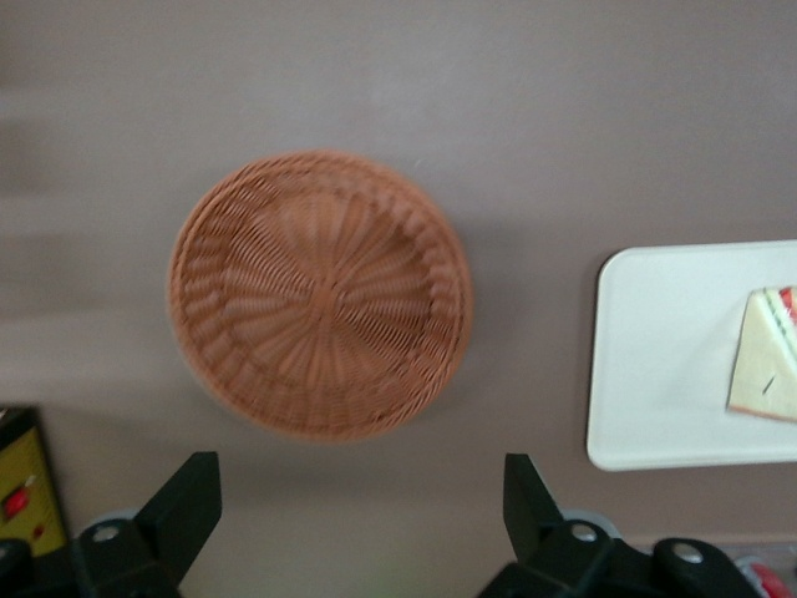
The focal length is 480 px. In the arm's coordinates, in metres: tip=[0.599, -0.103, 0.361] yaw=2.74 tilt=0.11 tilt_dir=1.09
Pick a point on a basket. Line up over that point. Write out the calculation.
Basket: pixel (321, 295)
Spot straight below the gripper: (390, 266)
Gap right in the image ~ -0.073 m
Gap up in the image ~ -0.032 m
Image right, in the arm's axes = (cos(yaw), sin(yaw)) = (cos(2.74), sin(2.74)) = (-0.920, 0.391)
Image up, in the arm's axes = (-sin(yaw), cos(yaw)) = (-0.391, -0.920)
Move = gap right * image right + gap up * image up = -0.073 * (-0.920, 0.391) + (-0.032) * (-0.391, -0.920) = (0.080, 0.001) m
Goal = tip + move = (0.599, -0.103) + (0.080, 0.001) = (0.679, -0.102) m
Distance to move = sqrt(0.080**2 + 0.001**2) = 0.080 m
Already lined up (within 0.02 m)? 0.080 >= 0.02, so no
